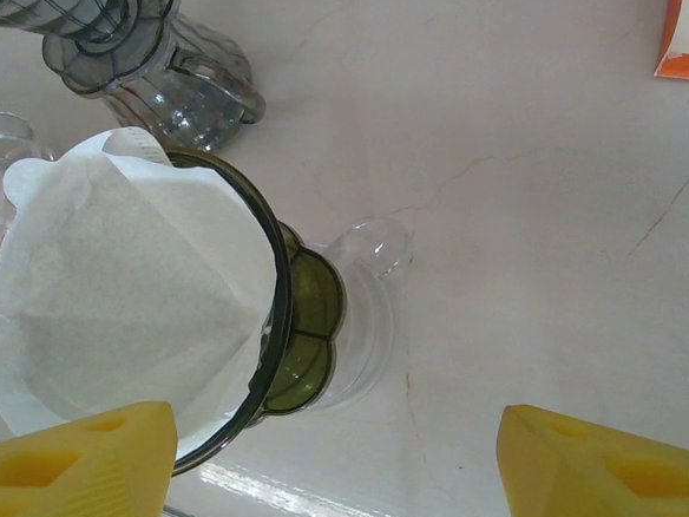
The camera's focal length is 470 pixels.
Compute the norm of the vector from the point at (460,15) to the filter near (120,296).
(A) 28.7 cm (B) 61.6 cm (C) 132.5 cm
A
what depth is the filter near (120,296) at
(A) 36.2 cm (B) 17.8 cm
B
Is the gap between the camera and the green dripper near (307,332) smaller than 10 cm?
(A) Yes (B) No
B
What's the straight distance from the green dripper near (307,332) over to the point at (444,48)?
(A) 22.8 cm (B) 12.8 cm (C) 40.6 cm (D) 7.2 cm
A
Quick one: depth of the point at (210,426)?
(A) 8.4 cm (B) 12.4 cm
B
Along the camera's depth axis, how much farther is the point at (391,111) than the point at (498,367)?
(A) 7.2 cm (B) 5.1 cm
B
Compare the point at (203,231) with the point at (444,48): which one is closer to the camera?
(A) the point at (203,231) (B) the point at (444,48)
A
